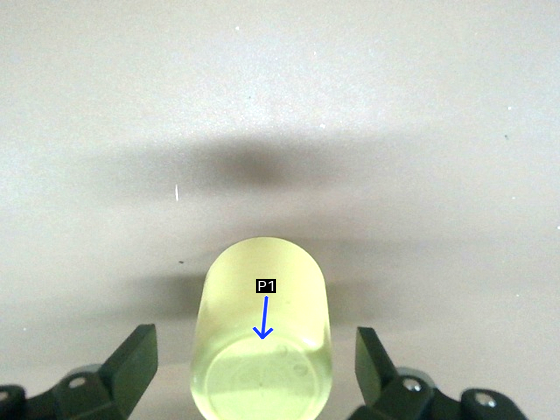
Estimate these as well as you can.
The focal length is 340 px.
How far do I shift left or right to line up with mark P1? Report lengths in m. right 0.003 meters
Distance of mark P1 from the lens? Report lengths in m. around 0.125 meters
